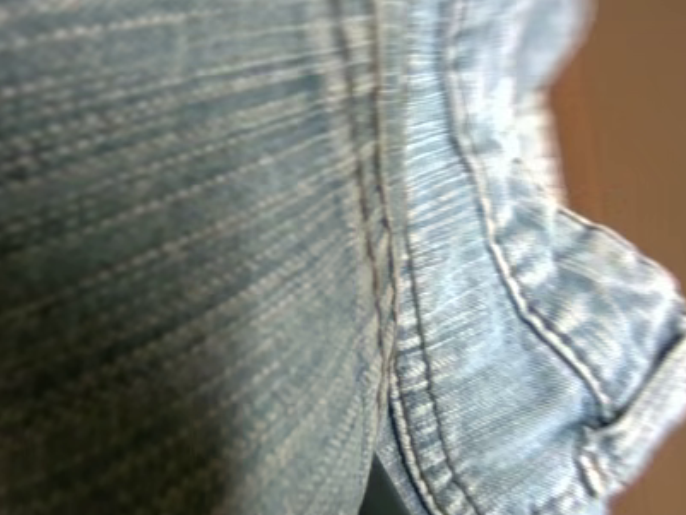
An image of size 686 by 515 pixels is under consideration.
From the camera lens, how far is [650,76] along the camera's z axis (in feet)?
1.311

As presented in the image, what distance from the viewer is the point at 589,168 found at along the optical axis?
45.5cm

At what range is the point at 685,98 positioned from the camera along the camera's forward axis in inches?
15.66

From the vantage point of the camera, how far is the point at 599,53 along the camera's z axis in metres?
0.407

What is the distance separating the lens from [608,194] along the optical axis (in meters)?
0.461
